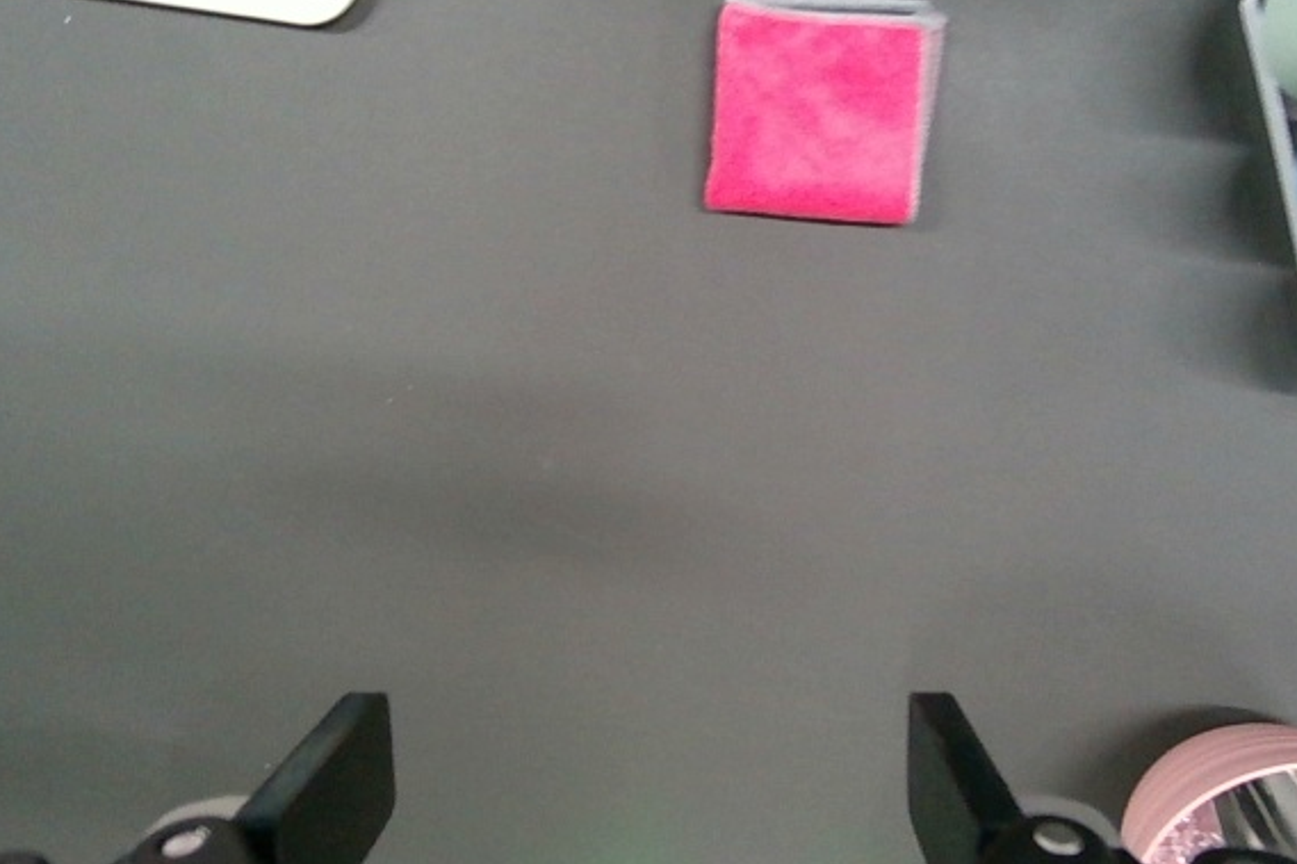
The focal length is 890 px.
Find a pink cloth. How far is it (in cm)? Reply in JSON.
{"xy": [824, 78], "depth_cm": 48.7}
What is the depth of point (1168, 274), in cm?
51.2
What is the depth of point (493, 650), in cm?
62.0
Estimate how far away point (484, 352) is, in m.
0.56
